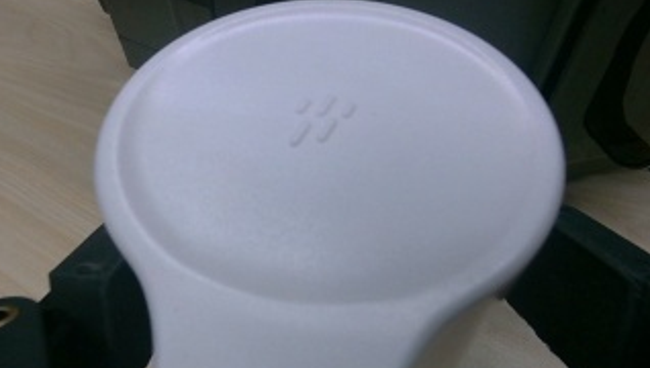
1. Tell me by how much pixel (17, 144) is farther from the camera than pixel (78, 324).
15.4cm
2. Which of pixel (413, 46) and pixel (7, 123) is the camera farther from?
pixel (7, 123)
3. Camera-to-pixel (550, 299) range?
8.2cm
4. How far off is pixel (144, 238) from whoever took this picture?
6.1cm
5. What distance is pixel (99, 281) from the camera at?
6.3cm
